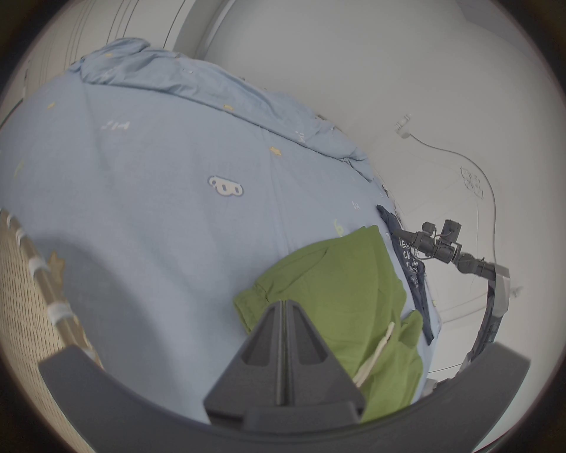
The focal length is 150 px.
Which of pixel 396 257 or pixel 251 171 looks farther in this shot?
pixel 396 257

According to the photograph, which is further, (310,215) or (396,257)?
(396,257)

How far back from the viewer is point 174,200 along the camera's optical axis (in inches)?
5.90

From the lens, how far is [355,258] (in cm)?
26.4

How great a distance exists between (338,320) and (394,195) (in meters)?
1.115

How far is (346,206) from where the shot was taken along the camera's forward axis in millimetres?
414

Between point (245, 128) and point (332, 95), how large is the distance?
4.476 feet

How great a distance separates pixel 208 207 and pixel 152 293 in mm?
111

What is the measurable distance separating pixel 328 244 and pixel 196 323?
21.8 centimetres

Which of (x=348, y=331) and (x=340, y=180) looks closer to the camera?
(x=348, y=331)

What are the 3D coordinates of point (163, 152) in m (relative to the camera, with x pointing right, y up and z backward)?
(-0.169, 0.104, -0.167)

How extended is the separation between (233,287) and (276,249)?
7.6 cm

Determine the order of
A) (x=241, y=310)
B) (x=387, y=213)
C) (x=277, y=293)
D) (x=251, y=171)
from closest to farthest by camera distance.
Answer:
(x=241, y=310)
(x=277, y=293)
(x=251, y=171)
(x=387, y=213)

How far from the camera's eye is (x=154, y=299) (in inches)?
3.81

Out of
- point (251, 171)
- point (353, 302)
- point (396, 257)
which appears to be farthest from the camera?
point (396, 257)

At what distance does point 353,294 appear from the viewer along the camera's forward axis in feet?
0.684

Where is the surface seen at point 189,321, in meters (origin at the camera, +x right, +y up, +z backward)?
(-0.081, -0.082, -0.106)

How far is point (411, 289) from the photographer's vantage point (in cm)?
43.5

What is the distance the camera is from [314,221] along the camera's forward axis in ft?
0.928

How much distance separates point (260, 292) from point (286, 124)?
1.577 ft

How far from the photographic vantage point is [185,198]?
0.524 ft

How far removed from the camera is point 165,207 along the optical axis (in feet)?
0.460

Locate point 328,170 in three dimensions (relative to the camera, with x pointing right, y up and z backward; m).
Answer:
(0.150, 0.190, -0.485)
